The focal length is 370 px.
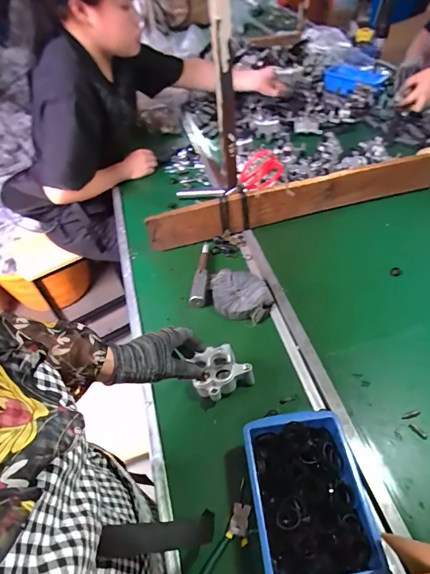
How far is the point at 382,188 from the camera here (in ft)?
2.983

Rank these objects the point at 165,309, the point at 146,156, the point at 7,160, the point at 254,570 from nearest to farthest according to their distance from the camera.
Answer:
the point at 254,570 → the point at 165,309 → the point at 146,156 → the point at 7,160

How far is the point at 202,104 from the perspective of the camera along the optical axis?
1.429 meters

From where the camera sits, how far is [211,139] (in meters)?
1.305

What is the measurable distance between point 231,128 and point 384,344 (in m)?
0.503

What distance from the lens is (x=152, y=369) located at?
43.7 centimetres

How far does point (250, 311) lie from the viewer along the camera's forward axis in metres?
0.695

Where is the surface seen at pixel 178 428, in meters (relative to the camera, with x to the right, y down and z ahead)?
(-0.058, 0.228, 0.569)

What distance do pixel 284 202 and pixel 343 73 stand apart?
914mm

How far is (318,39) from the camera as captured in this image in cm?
177.8

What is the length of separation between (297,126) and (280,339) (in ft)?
2.729

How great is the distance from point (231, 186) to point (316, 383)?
482 mm

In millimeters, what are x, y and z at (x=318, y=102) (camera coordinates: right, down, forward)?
(347, -603, 1274)

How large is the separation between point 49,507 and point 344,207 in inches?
35.20

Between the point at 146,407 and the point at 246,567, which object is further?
the point at 146,407

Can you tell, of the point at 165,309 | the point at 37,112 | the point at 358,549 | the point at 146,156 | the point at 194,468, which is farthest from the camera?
the point at 146,156

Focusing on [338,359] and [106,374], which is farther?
[338,359]

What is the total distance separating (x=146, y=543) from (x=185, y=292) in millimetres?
519

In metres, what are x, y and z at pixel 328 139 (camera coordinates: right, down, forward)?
(0.326, -0.411, 1.081)

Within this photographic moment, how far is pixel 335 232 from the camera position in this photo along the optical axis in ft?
2.883

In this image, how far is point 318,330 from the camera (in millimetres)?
722

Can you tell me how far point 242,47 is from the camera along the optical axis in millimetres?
1702

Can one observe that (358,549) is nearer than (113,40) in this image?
Yes
